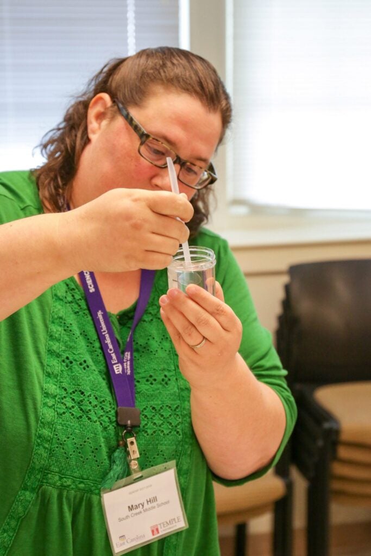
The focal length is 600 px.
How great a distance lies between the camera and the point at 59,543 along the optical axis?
1108 mm

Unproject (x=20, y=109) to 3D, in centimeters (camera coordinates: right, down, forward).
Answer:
(-66, -67, 240)

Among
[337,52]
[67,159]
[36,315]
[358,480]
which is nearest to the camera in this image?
[36,315]

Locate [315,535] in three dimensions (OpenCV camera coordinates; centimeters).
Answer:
(47, 94, 218)

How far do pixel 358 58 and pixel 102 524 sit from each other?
2256mm

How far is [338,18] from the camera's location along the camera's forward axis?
259cm

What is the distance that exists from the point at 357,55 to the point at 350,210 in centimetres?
68

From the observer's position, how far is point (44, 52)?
238cm

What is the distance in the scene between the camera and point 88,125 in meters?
1.38

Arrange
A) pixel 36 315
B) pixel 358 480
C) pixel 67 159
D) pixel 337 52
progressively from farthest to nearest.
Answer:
1. pixel 337 52
2. pixel 358 480
3. pixel 67 159
4. pixel 36 315

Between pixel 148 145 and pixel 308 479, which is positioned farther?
pixel 308 479

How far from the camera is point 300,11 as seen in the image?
100 inches

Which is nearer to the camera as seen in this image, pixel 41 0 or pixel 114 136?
pixel 114 136

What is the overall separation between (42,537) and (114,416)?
254 millimetres

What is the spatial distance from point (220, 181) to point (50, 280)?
1738 mm

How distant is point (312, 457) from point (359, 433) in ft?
0.75

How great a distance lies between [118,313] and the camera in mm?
1283

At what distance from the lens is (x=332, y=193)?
2.76 m

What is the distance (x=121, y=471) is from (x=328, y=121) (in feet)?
6.60

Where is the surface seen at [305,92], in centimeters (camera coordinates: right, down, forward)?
(52, -81, 262)

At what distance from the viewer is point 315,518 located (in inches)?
85.9

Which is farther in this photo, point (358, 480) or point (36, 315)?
point (358, 480)

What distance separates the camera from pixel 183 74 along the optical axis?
1292mm
